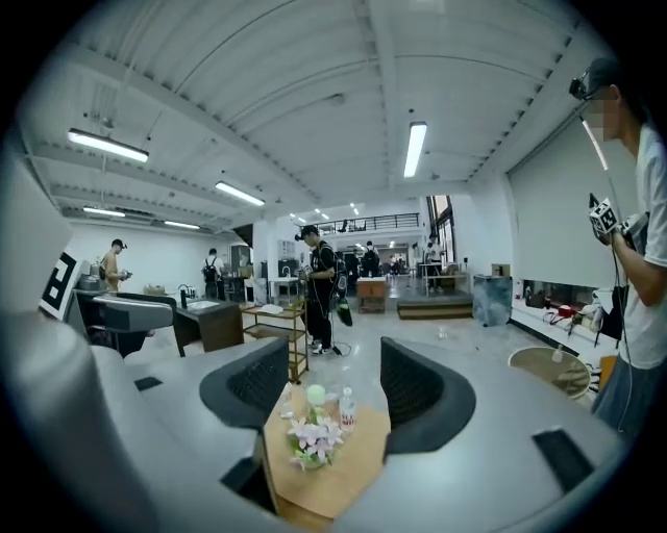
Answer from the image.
> The point at <336, 156> from the point at <318, 158>, distance? Report lengths in cm. Tell me briefly.
Roughly 28 centimeters.
> camera to the point at <316, 334> distance pls
Report lengths in cm. Tell me briefly.
That's 173 centimeters.
> How far would I have to move to get from the point at <375, 152> to the point at <323, 371> in a straight line? Report lengths in cm. Tell me briefly.
Just about 297 centimeters.
> From where this photo was taken, how far away is the point at <262, 124>? Report lengths in cm. Tell me briefly.
140 centimeters, roughly.
> How far is the point at <318, 158> from where the picture was taken? Report lengths in cm. Tell me briefly.
Maybe 220 centimeters.
> Which is nearer to us in this shot, the point at <363, 196> or the point at <375, 152>? Tell me briefly.
The point at <375, 152> is closer.
> What's the depth to the point at <323, 371>? Report lengths in cm. Tell me briefly.
I'd say 142 centimeters.
> For this image, determine the depth of the point at <336, 156>. Report lengths in cm. Tell me briefly.
It's about 217 centimeters away.
